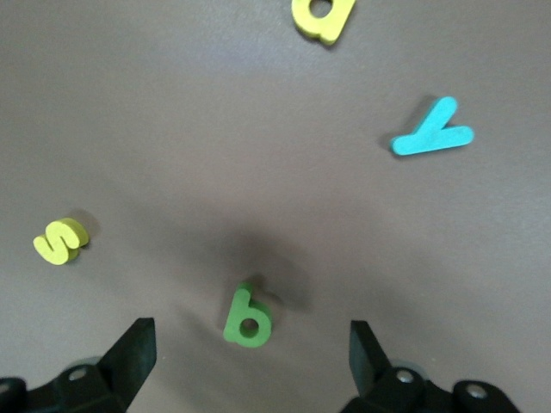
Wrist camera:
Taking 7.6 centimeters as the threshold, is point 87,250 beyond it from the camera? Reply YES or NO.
YES.
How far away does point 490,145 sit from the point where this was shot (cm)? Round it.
Maybe 16 centimeters.
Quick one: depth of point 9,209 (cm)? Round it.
I'd estimate 18 centimeters.
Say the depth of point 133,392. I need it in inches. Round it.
The depth is 5 inches.
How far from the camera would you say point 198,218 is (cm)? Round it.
That's 17 centimeters.
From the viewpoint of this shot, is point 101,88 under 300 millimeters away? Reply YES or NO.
YES.
